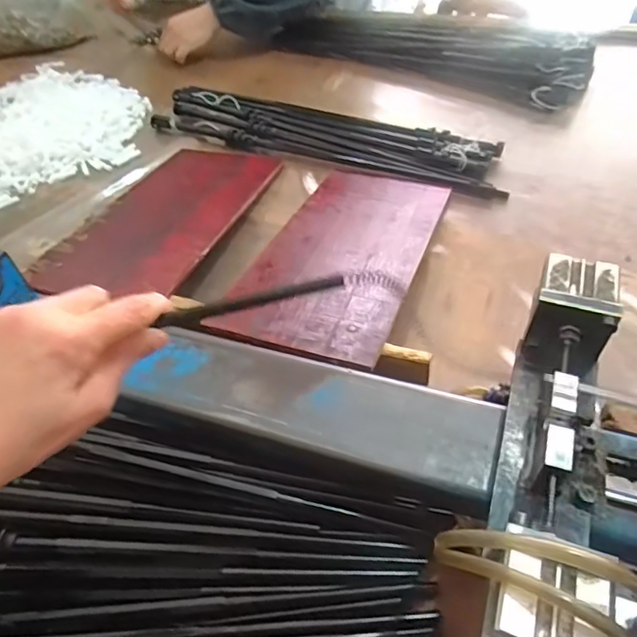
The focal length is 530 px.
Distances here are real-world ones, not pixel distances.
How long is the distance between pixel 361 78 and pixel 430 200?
37.4cm

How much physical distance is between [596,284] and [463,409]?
135 millimetres

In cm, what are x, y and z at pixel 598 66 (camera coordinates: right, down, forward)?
(46.9, -42.2, 89.2)

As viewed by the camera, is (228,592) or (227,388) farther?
(227,388)

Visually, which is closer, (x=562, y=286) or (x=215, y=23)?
(x=562, y=286)

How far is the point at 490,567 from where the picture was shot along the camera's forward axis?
10.72 inches

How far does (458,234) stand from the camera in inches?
26.06

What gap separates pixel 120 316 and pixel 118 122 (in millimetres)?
729

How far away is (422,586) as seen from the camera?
1.315 ft

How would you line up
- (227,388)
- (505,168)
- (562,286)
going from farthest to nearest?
(505,168), (227,388), (562,286)

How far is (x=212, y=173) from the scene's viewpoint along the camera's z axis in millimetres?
742

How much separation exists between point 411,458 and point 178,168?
0.53m

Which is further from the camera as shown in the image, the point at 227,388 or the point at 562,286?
the point at 227,388

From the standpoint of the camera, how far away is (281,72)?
0.99 m

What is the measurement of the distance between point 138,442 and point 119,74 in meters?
0.90

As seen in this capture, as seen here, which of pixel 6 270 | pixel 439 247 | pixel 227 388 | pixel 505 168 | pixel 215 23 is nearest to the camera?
pixel 227 388

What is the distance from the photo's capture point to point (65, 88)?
3.151 ft

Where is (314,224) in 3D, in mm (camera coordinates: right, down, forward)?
(-4, -112, 638)

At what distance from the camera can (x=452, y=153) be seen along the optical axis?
0.73 m

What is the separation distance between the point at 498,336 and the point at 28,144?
29.90 inches

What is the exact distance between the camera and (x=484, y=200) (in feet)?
2.31

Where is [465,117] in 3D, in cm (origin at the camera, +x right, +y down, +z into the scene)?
(22.4, -30.6, 80.9)

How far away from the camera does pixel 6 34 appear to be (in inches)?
42.86
